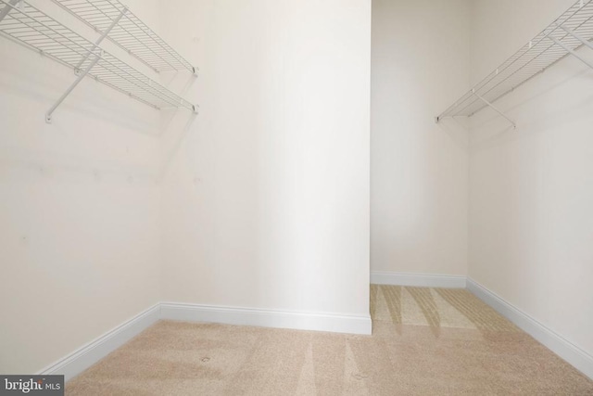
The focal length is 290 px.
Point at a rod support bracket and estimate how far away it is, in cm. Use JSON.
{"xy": [494, 108], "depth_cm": 194.2}
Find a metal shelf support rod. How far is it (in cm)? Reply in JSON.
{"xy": [71, 88], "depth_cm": 128.2}
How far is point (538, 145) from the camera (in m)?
1.74
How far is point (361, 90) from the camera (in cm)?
178.6
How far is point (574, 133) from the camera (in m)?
1.52
